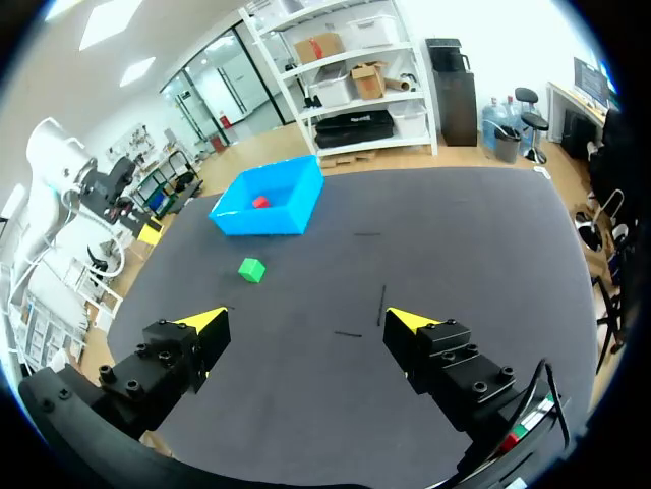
viewer distance to pixel (451, 85) (m)	1.1
pixel (176, 102) distance from lens (m)	3.2
nearest pick (pixel (352, 136), pixel (439, 299))	pixel (439, 299)
